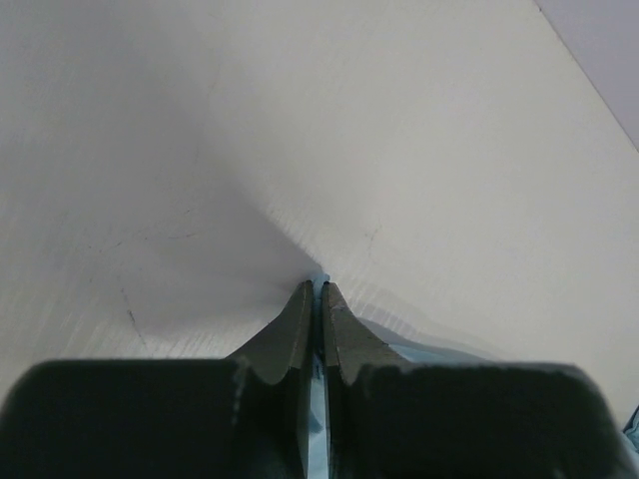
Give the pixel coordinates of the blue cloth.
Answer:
(318, 419)

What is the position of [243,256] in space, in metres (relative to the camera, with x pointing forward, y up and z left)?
(0.137, -0.004, 0.027)

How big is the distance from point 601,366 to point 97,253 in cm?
31.9

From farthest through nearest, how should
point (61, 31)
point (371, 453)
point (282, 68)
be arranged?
point (282, 68) > point (61, 31) > point (371, 453)

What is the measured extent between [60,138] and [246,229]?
5.8 centimetres

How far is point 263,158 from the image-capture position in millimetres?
129

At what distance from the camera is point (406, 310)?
177 mm

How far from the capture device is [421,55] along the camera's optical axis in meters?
0.14

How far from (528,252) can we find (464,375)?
0.19 meters

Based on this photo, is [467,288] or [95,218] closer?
[95,218]

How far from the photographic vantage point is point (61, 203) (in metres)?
0.11

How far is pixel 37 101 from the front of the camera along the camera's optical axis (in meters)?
0.10

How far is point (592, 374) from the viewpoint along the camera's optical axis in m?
0.27

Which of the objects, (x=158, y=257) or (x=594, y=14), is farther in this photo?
(x=594, y=14)

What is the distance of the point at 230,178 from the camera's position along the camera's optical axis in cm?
12.6

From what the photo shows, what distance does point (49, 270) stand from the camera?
0.11m

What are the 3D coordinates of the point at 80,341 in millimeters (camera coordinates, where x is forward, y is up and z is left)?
(123, -30, 76)

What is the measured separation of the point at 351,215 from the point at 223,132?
0.06 m
